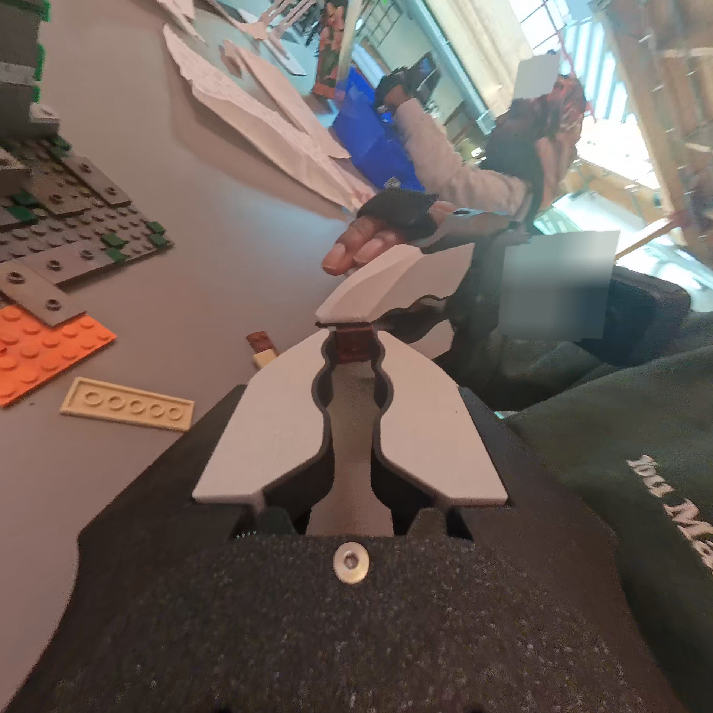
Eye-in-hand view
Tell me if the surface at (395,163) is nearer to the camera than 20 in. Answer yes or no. no
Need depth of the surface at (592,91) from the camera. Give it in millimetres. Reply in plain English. The camera sees the surface at (592,91) at a depth of 4159 mm.
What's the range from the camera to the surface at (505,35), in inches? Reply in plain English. Relative to the camera, the surface at (505,35) sits at a depth of 174.9 in.
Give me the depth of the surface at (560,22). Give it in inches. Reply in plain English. The depth of the surface at (560,22) is 156.7 in.
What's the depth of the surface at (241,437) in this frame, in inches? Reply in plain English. The distance between the lens and the surface at (241,437) is 3.0 in.
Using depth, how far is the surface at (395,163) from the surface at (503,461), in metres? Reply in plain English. The distance separating the surface at (395,163) and the surface at (503,461) is roughly 0.848 m.
